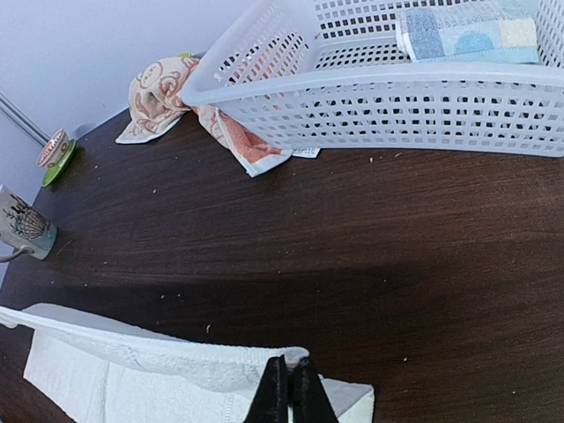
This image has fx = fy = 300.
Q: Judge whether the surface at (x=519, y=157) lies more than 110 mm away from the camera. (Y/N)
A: Y
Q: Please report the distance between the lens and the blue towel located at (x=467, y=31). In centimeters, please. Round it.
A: 21 cm
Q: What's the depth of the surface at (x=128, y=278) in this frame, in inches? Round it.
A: 12 in
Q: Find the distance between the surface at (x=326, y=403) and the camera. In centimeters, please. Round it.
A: 6 cm
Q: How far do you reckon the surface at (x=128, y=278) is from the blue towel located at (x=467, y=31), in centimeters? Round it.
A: 43 cm
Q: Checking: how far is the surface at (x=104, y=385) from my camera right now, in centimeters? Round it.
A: 22 cm
